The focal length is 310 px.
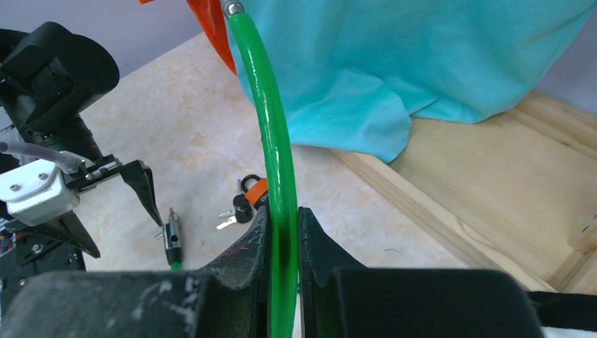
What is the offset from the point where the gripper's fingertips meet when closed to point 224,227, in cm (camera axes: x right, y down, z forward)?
(-10.4, 6.1, 29.4)

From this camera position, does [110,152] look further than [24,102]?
Yes

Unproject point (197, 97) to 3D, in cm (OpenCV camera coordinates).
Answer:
(-20.6, -14.9, 61.7)

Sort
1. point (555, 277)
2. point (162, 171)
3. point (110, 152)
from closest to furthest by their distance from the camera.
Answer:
point (555, 277)
point (162, 171)
point (110, 152)

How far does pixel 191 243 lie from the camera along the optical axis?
0.438 metres

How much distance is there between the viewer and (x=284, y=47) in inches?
14.40

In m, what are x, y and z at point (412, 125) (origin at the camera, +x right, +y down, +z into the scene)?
(0.175, -0.070, 0.468)

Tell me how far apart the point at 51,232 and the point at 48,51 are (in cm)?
18.2

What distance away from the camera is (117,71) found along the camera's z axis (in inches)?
12.20

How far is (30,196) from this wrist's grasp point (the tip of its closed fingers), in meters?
0.222

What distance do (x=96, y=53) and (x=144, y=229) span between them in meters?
0.272

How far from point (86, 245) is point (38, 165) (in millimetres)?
153

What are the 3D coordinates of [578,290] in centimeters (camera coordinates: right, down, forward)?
(25.4, 10.8, 27.3)

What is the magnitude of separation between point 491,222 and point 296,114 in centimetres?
29.2

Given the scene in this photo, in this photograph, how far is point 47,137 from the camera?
305 millimetres

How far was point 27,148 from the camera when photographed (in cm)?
22.0

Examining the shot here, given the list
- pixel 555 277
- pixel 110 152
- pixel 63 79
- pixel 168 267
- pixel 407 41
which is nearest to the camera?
pixel 63 79

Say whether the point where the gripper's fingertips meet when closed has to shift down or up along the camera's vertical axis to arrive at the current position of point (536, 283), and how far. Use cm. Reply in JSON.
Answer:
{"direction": "down", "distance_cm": 8.5}

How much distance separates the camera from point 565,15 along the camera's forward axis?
0.960 ft

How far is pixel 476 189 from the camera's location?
0.392m

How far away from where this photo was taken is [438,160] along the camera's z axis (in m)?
0.427

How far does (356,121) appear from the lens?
41.3cm

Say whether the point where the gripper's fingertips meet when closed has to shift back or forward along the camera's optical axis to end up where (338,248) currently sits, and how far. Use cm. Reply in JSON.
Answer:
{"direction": "back", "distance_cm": 5.7}

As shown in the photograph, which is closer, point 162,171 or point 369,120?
point 369,120

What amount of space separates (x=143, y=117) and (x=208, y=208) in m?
0.286

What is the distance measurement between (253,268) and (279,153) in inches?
2.49

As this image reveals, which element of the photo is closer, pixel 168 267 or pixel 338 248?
pixel 338 248
